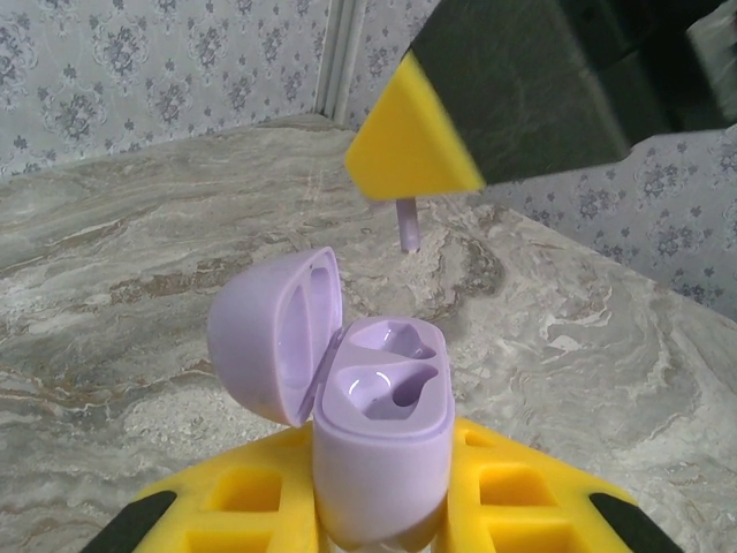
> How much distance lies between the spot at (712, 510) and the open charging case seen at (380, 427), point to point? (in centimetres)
38.6 centimetres
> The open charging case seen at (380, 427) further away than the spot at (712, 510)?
no
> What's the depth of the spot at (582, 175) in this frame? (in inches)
25.6 inches
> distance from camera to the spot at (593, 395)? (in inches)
15.1 inches
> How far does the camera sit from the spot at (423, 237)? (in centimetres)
52.3 centimetres
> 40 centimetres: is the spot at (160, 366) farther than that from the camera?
no
